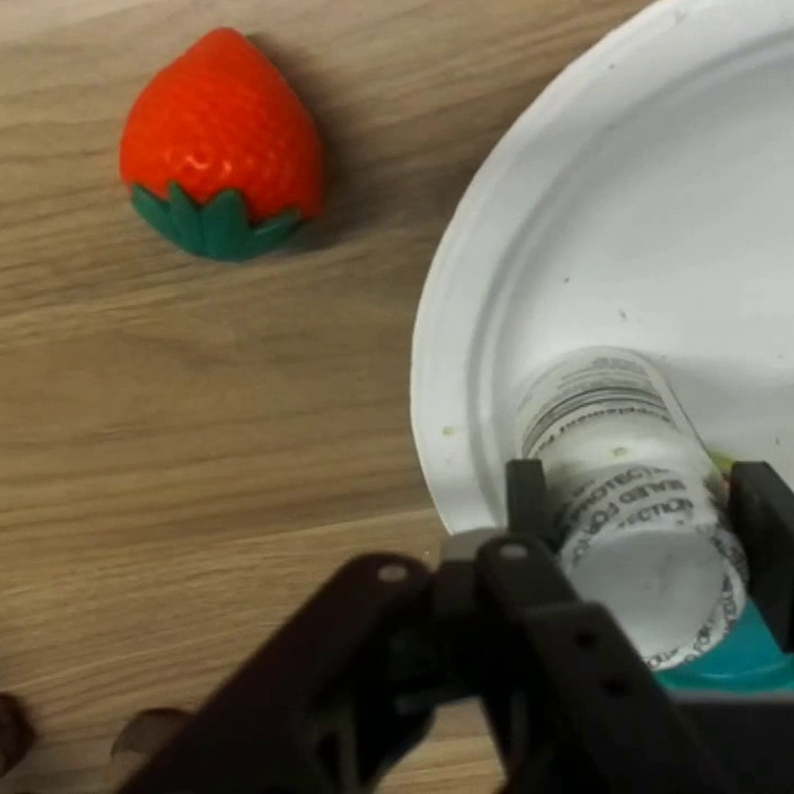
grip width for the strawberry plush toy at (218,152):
42mm.
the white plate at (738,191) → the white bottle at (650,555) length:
100mm.
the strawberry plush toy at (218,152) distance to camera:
162mm.
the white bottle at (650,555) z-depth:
148mm.
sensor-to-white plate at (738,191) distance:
199mm.
